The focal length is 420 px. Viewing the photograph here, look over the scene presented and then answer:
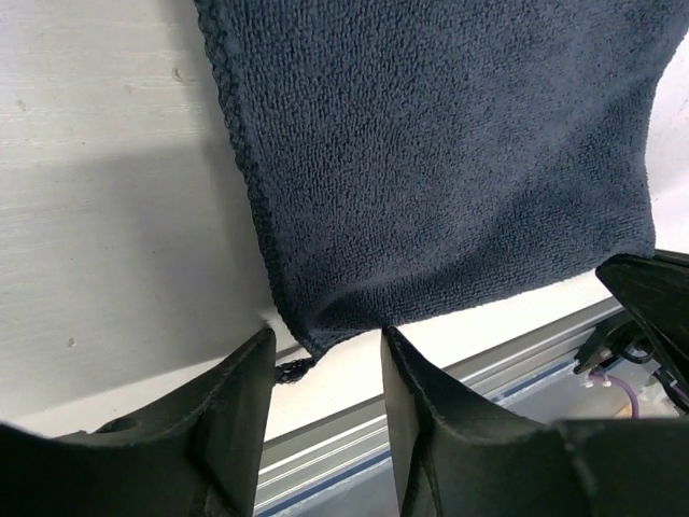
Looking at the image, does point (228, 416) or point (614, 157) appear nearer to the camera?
point (228, 416)

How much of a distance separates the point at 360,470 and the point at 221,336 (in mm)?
199

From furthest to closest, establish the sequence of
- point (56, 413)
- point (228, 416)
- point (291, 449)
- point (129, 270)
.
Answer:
point (291, 449)
point (56, 413)
point (129, 270)
point (228, 416)

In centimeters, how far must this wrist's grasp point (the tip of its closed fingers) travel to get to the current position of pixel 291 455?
11.3

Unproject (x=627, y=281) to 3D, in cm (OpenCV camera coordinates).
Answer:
(10.3, 0.7, 15.5)

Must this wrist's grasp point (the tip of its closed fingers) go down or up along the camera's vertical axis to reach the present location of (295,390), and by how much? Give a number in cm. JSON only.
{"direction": "down", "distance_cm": 3.2}

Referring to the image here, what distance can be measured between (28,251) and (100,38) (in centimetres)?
4.9

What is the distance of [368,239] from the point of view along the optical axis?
0.129 metres

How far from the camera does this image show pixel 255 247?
120mm

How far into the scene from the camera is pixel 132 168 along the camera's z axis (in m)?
0.089

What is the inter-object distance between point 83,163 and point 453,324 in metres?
0.178

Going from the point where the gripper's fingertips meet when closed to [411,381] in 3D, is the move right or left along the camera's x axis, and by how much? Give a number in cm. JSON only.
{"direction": "right", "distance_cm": 2.2}

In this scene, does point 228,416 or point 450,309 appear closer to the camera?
point 228,416

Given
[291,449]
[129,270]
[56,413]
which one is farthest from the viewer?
[291,449]

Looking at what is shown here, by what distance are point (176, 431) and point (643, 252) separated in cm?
16.6

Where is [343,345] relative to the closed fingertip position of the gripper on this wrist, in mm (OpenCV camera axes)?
(5, 11, 31)

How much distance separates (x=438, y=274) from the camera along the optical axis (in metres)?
0.152

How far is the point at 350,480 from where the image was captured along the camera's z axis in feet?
0.977

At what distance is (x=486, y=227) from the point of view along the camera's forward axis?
15.0 centimetres

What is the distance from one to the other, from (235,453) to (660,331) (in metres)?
0.156

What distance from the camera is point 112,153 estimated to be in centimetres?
8.5

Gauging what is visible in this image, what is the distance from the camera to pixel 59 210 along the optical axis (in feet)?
0.289

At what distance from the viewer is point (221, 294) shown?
126 millimetres

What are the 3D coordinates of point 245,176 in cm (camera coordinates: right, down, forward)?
(-2.5, -2.0, 10.0)

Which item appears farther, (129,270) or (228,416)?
(129,270)

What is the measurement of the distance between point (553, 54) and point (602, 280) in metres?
0.091

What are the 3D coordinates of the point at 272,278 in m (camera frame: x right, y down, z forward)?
(-0.023, 0.005, 0.123)
